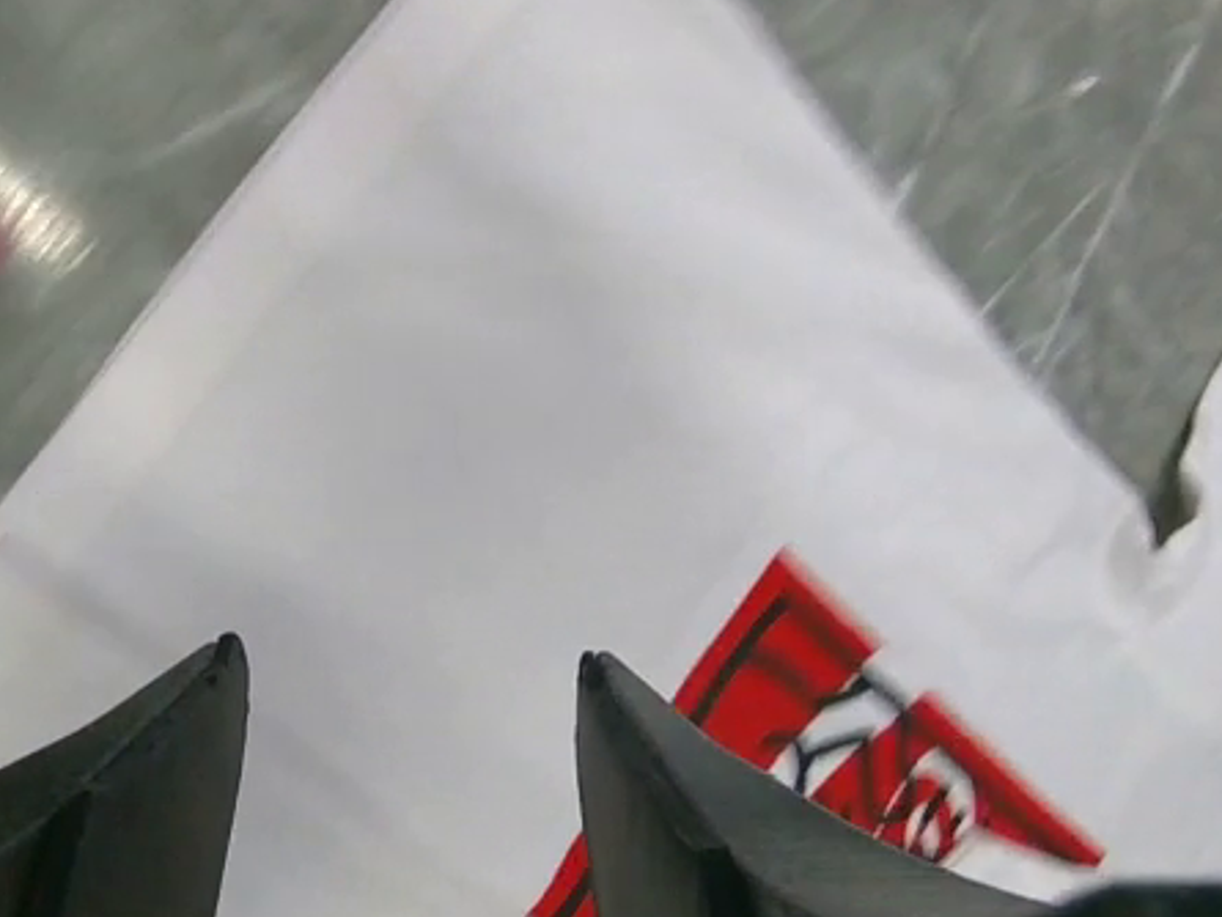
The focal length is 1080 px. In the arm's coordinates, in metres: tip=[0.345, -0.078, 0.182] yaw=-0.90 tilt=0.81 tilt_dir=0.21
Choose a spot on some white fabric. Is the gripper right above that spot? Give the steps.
White fabric: pixel (561, 330)
Where the gripper would land: (174, 510)
Offset right in the image ~ 0.121 m
Offset up in the image ~ 0.052 m
Image right, in the arm's axes = (cos(yaw), sin(yaw)) = (cos(-0.90), sin(-0.90)) = (0.622, -0.783)
Image up, in the arm's axes = (-sin(yaw), cos(yaw)) = (0.783, 0.622)
Move = offset right * image right + offset up * image up = 0.121 * (0.622, -0.783) + 0.052 * (0.783, 0.622) = (0.116, -0.062) m
Target = tip + move = (0.345, -0.078) + (0.116, -0.062) = (0.461, -0.140) m
Length of the move = sqrt(0.116**2 + (-0.062)**2) = 0.132 m
Lined up (within 0.02 m)? 0.132 >= 0.02, so no
